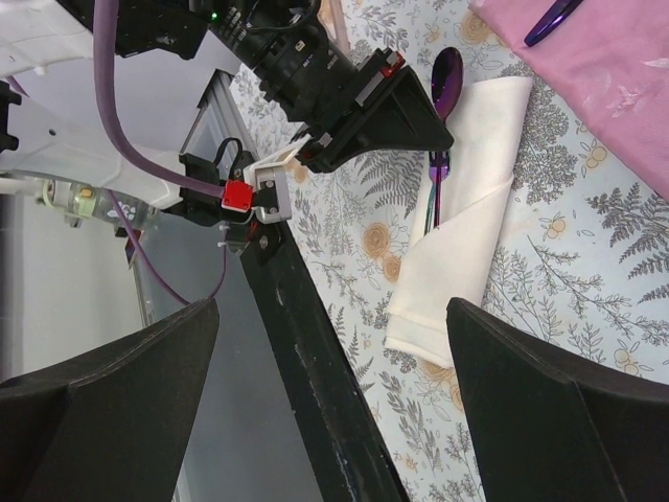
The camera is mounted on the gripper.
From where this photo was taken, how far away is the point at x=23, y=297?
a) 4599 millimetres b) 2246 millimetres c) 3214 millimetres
b
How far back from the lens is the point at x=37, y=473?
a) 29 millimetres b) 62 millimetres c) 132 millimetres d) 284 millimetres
b
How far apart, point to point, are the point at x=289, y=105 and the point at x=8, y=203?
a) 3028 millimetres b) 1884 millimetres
a
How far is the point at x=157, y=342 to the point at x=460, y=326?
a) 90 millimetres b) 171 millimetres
a
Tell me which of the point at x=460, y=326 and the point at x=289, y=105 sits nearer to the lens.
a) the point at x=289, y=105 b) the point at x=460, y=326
b
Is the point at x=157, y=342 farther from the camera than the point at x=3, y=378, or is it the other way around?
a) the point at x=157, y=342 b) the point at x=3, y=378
b
